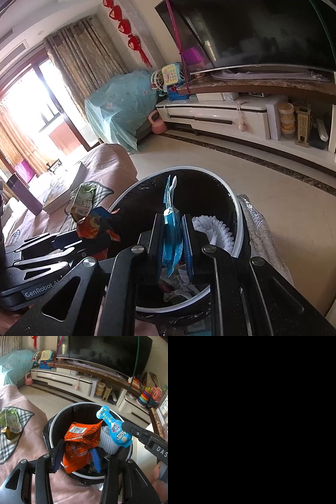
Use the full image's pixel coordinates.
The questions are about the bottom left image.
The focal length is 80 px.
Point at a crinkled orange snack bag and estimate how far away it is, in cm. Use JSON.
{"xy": [80, 438], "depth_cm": 9.4}
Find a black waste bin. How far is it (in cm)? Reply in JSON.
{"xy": [54, 429], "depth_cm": 17.2}
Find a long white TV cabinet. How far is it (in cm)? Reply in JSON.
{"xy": [67, 381], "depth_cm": 93.8}
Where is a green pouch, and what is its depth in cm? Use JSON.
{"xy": [9, 421], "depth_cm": 15.6}
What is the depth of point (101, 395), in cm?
94.5
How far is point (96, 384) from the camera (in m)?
0.836
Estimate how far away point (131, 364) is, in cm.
55.8
